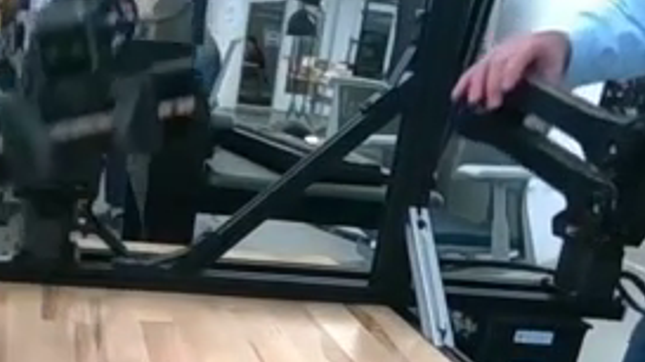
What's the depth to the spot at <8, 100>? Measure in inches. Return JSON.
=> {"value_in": 21.5}
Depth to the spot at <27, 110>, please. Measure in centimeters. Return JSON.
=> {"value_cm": 54.0}
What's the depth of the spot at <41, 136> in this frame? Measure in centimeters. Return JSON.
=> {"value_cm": 53.9}
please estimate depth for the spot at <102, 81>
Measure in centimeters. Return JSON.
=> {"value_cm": 55.8}
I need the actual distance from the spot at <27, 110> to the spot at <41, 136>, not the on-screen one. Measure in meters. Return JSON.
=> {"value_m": 0.022}
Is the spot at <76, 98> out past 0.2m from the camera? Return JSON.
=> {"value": true}
